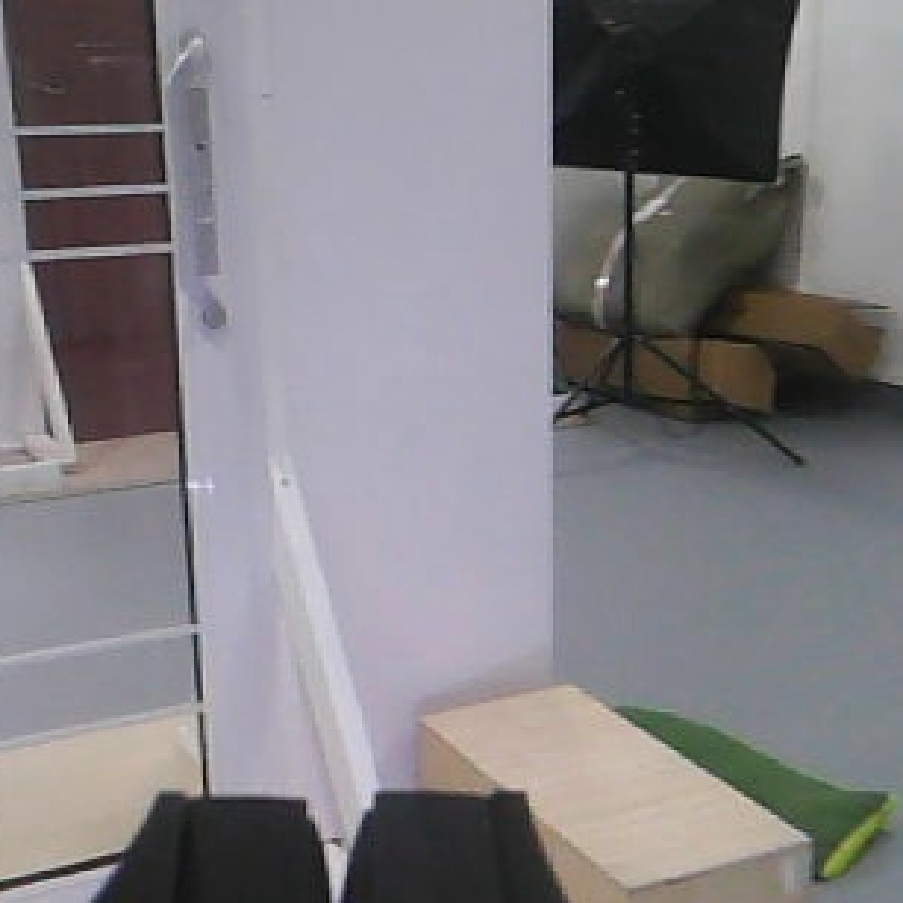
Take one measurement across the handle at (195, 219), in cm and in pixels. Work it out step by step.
Real size ~ 31.9 cm
Opposite edges: (183, 40), (203, 324)
Size in pixels = sqrt((203 - 183)**2 + (324 - 40)**2) = 285 px
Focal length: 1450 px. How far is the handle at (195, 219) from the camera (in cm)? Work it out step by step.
Distance = focal length * real size / size in pixels = 1450 * 31.9 / 285 = 162.3 cm
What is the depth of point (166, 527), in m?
1.750
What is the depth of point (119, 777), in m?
1.777
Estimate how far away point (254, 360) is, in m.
1.745
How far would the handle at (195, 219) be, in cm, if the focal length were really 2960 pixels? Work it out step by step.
Distance = focal length * real size / size in pixels = 2960 * 31.9 / 285 = 331.3 cm
